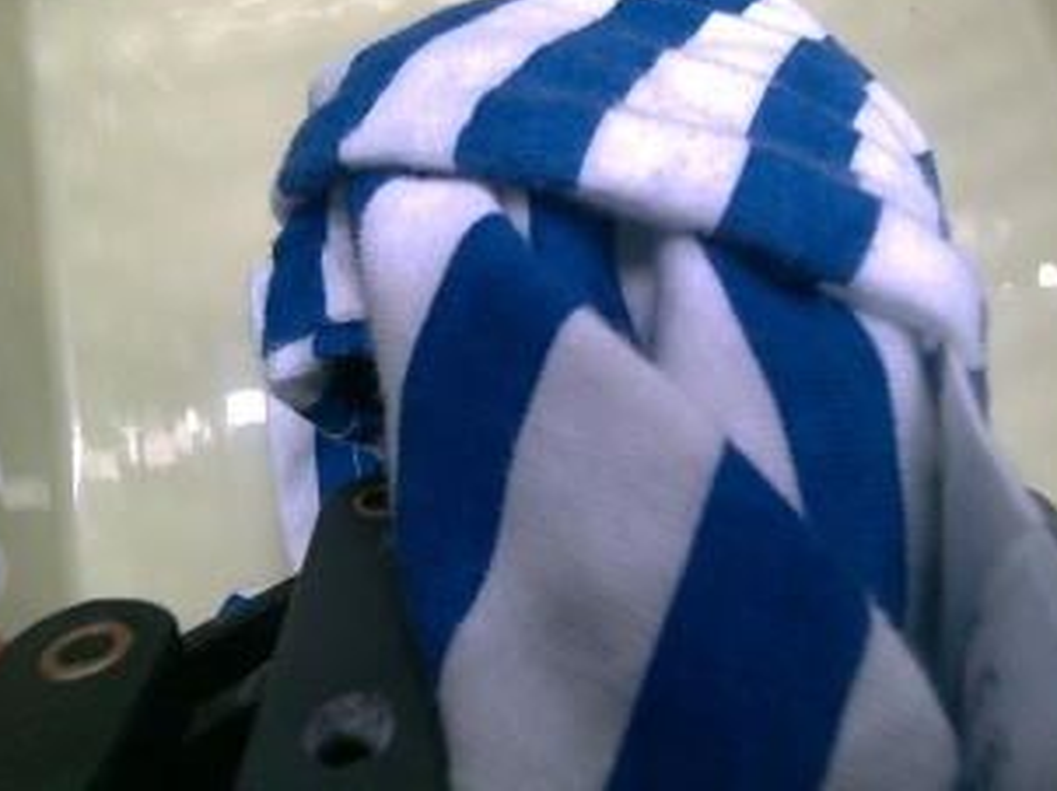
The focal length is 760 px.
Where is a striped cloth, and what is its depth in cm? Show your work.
Location: (624, 302)
Opposite edges: (271, 378), (978, 373)
Size in the image = sqrt((978 - 271)^2 + (378 - 373)^2) = 707 px
Real size: about 7.0 cm
Depth = focal length * real size / size in the image = 760 * 7.0 / 707 = 7.5 cm
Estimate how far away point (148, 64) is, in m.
0.146
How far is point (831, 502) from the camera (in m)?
0.062
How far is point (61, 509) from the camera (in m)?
0.127
